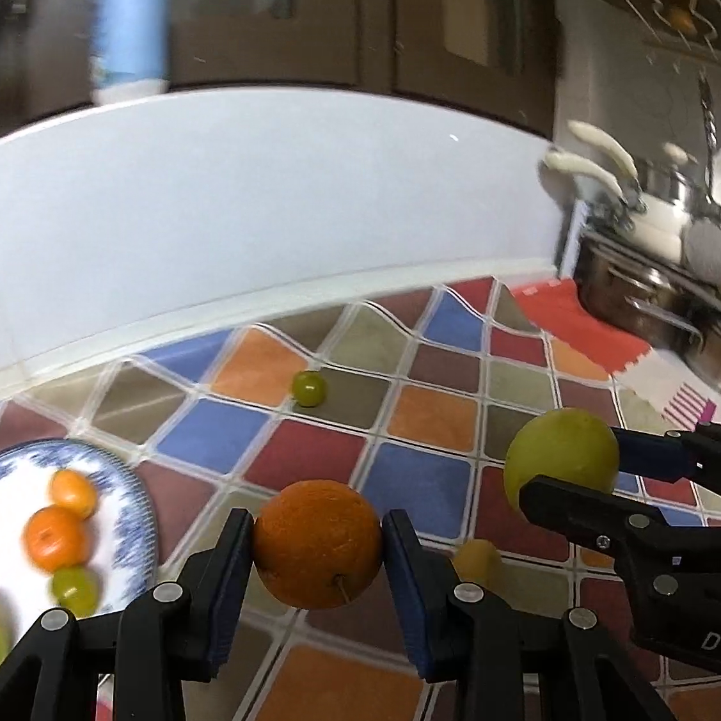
Would pushing the large green fruit at 569,444 to the left, as seen from the camera, move it toward the orange at 316,534? -> yes
Suppose a coordinate system puts the large green fruit at 569,444 at a higher x than the orange at 316,534. Toward which image side, left or right, does x increase? -> right
